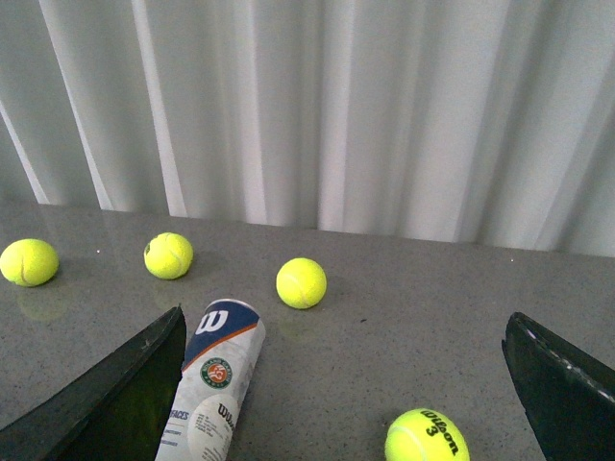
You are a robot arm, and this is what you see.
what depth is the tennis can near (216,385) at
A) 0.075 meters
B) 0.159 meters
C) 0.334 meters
C)
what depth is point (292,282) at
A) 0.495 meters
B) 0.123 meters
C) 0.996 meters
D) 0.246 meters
A)
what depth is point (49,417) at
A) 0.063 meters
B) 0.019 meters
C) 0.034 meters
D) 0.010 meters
A)
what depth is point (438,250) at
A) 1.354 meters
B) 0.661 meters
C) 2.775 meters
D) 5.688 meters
B)
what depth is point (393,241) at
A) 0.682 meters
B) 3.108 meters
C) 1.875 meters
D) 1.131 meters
A)
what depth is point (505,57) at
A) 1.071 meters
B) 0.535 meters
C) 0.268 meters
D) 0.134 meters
B)
